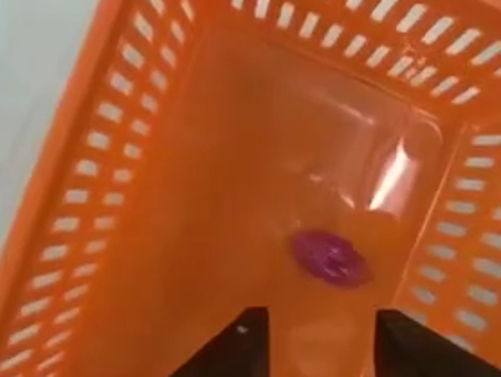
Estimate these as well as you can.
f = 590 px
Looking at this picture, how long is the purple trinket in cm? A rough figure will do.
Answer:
3
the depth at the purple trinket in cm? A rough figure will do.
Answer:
18
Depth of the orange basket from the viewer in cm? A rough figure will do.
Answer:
18
